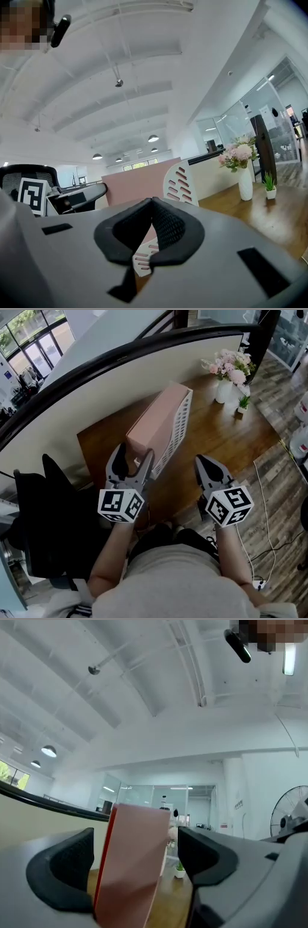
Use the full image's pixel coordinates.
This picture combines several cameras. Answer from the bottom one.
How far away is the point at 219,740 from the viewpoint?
173.0 cm

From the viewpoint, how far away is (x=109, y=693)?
7.579ft

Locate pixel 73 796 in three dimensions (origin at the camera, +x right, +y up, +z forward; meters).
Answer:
(-2.719, -0.797, 3.169)

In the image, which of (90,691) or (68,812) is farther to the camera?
(90,691)

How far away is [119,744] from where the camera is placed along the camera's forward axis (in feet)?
9.260

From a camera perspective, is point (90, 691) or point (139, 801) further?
point (139, 801)

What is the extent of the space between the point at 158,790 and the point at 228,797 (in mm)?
2257

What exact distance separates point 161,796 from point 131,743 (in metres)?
2.152

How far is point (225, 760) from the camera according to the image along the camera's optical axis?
3.005 metres

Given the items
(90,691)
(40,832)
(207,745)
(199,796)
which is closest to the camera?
(40,832)

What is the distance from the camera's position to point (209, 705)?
2044mm

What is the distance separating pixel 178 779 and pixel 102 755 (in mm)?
2561

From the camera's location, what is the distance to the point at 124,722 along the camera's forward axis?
315.7cm

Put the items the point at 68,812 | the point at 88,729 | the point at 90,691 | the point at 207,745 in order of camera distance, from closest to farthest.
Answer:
the point at 68,812 < the point at 207,745 < the point at 90,691 < the point at 88,729

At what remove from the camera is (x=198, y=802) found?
167.65 inches

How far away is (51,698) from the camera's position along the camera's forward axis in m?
2.081

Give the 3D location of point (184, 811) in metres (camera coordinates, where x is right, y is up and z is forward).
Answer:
(0.980, -1.166, 3.371)

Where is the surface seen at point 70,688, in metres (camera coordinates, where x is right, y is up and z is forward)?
(-2.095, 2.282, 1.986)

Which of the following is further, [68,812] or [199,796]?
[199,796]

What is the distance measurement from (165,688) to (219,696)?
3.819 feet

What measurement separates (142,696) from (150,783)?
2.830 m

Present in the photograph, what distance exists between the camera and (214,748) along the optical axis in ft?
5.610

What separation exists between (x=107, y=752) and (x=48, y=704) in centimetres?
261.9
